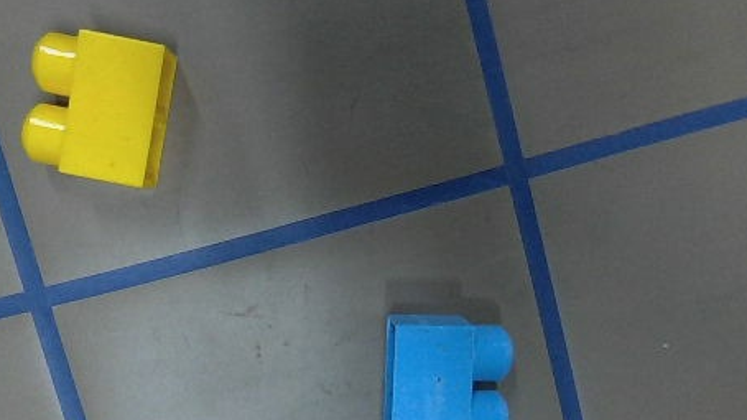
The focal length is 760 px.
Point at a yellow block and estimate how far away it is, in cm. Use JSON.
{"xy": [114, 78], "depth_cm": 31.6}
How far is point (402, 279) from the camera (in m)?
0.349
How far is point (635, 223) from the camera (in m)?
0.354
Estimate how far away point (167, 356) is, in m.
0.345
